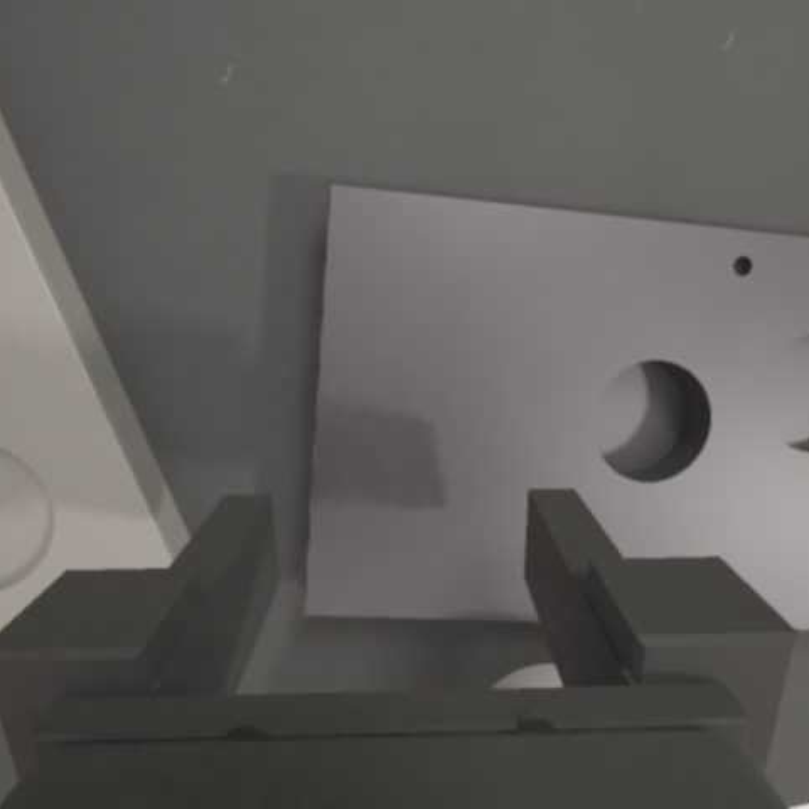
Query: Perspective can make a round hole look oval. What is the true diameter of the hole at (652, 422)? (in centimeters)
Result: 4
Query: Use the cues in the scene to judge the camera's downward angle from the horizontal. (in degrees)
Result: 82
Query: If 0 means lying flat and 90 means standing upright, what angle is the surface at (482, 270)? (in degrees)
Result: 0
